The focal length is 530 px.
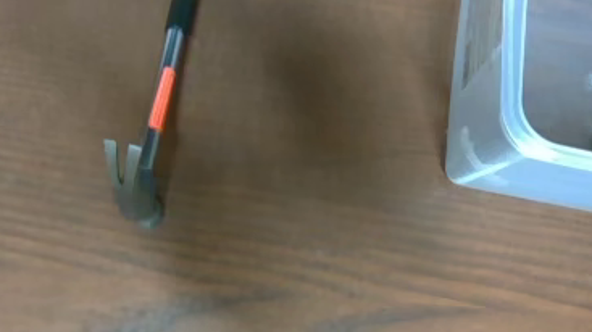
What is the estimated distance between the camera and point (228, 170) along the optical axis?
285 mm

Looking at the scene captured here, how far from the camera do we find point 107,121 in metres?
0.28

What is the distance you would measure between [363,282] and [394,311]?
0.073 feet

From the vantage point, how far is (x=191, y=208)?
277 mm

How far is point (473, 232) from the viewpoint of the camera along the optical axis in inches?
11.39

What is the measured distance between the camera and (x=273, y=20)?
1.021 ft

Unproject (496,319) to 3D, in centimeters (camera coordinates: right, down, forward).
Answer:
(10.7, 8.3, 27.8)

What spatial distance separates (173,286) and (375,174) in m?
0.12

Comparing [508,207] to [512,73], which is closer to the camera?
[512,73]

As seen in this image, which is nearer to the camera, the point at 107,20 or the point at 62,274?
the point at 62,274

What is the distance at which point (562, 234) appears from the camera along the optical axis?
0.29m

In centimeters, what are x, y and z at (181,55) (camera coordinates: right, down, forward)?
(-6.5, -6.1, 29.9)

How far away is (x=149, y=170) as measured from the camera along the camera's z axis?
0.840 ft

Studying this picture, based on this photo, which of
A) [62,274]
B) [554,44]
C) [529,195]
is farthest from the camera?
[554,44]

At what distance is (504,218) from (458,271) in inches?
1.60

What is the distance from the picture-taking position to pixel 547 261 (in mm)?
289

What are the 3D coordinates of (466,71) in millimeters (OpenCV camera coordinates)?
(88, -48, 279)

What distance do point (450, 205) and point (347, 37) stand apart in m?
0.11

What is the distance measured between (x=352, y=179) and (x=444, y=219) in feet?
0.18

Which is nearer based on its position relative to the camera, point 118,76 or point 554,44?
point 118,76

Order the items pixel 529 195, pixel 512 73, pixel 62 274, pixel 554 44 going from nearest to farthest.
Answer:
pixel 512 73, pixel 62 274, pixel 529 195, pixel 554 44

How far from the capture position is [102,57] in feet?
0.97
